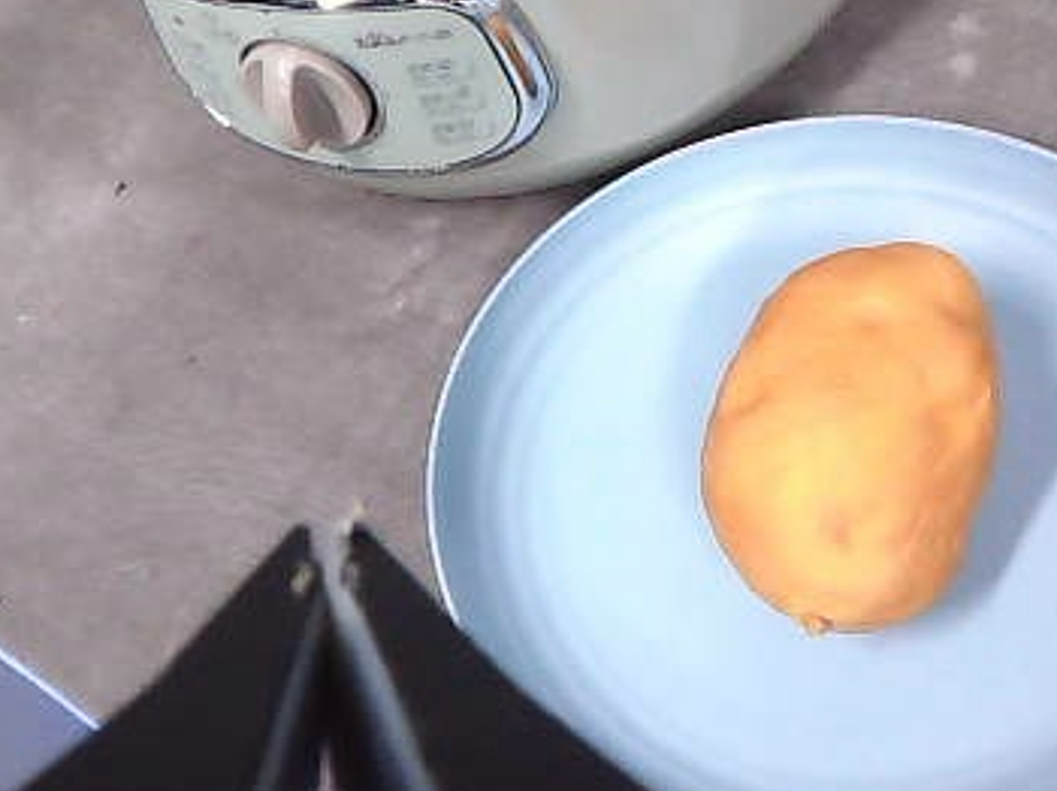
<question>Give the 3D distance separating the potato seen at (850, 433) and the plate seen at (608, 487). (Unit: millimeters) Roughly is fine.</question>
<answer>85 mm.</answer>
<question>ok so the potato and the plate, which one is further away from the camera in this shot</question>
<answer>The plate.</answer>
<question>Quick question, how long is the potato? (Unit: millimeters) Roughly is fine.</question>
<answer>88 mm.</answer>
